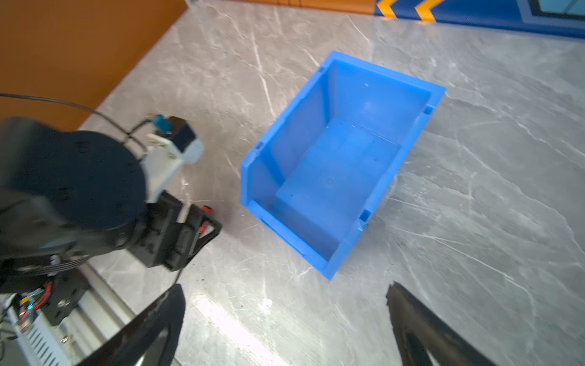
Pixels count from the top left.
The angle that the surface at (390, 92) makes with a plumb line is 4°.
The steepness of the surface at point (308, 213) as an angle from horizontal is 0°.
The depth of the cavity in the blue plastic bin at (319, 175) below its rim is 11 cm.
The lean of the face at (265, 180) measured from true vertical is 1°.
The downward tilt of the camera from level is 65°.
